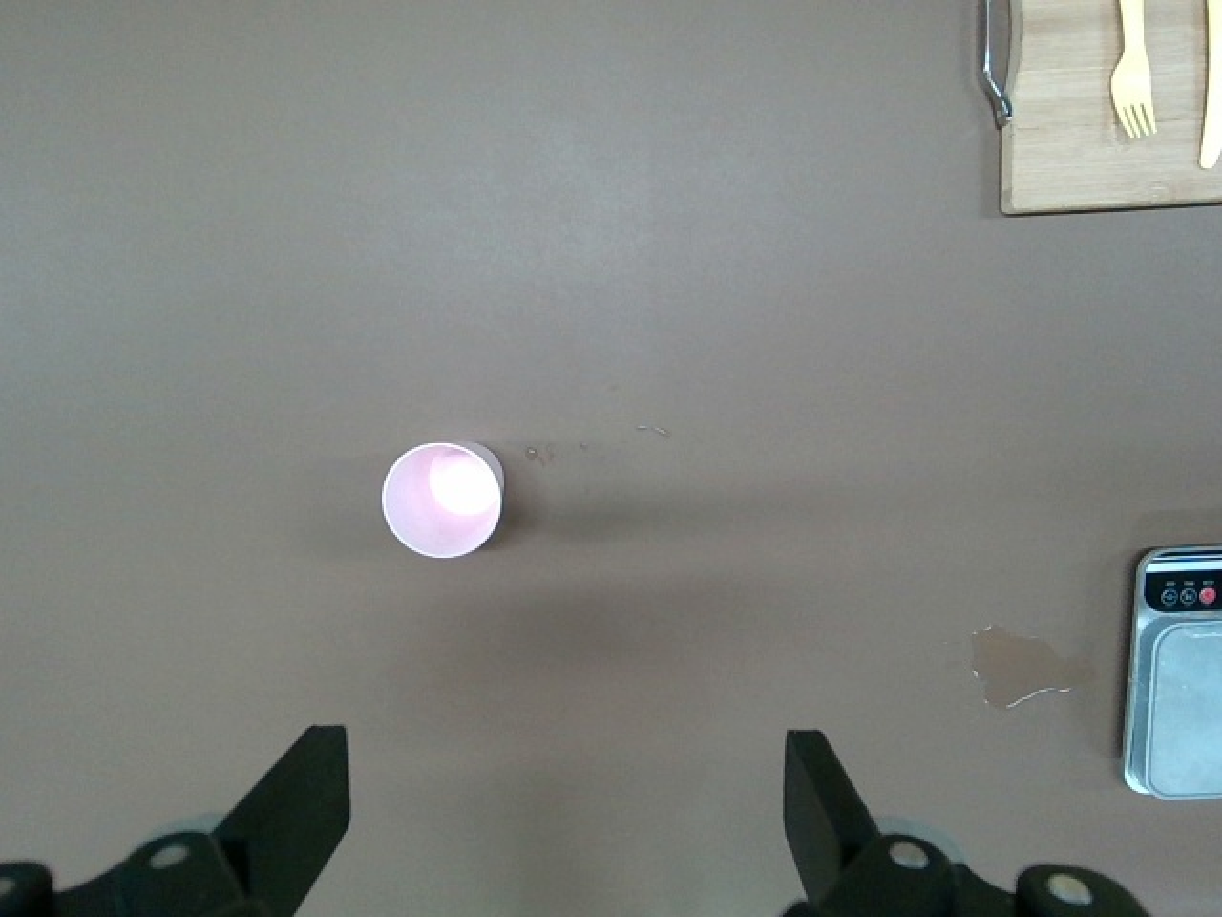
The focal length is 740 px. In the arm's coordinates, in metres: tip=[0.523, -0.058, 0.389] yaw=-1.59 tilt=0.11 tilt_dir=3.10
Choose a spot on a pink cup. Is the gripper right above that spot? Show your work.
Pink cup: at (443, 491)
Going straight down, the gripper lands at: (604, 446)
Error right in the picture ≈ -0.120 m
Error up in the picture ≈ -0.030 m
Picture right, in the arm's axes = (cos(yaw), sin(yaw)) = (cos(-1.59), sin(-1.59)) = (-0.019, -1.000)
Picture up, in the arm's axes = (-sin(yaw), cos(yaw)) = (1.000, -0.019)
Move = error right · picture right + error up · picture up = -0.120 · (-0.019, -1.000) + (-0.030) · (1.000, -0.019) = (-0.028, 0.121) m
New position = tip + move = (0.523, -0.058) + (-0.028, 0.121) = (0.495, 0.063) m
Length of the move = √((-0.028)² + 0.121²) = 0.124 m
Lined up (within 0.02 m)? 0.124 ≥ 0.02, so no
